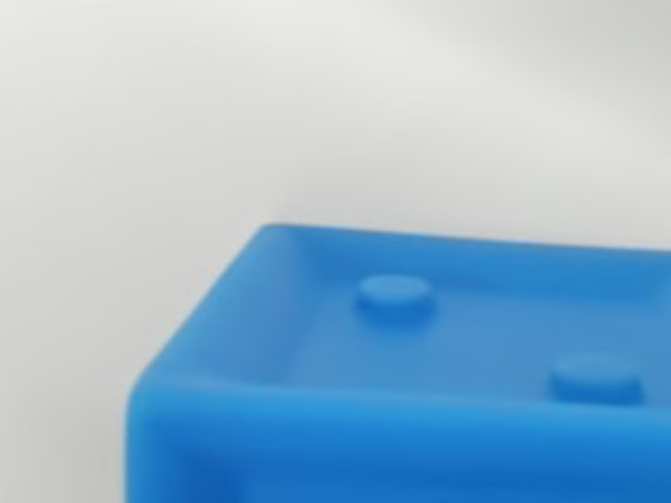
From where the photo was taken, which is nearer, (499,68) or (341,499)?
(341,499)

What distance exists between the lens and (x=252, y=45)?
0.135 metres

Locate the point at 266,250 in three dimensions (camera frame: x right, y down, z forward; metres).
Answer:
(-0.007, 0.000, 0.131)

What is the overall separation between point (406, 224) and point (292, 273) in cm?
1.9

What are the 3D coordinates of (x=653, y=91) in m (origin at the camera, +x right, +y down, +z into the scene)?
(0.036, -0.018, 0.130)

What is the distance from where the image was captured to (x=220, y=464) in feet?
0.300

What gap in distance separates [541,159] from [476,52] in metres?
0.014

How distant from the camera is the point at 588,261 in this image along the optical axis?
13.3 cm

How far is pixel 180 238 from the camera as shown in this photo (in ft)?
0.464

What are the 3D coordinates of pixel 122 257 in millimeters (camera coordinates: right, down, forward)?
(-25, 1, 143)

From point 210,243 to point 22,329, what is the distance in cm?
2.5

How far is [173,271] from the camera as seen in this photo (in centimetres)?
14.3

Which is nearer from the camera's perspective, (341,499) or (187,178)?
(341,499)

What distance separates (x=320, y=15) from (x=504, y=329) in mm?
43

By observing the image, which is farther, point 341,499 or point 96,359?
point 96,359

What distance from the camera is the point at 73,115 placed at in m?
0.140

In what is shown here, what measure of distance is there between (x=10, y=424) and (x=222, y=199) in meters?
0.039

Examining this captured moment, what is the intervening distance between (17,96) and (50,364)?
32 mm

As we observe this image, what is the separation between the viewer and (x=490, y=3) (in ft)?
0.429

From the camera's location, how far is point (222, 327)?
10.6 cm

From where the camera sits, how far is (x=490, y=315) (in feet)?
0.387
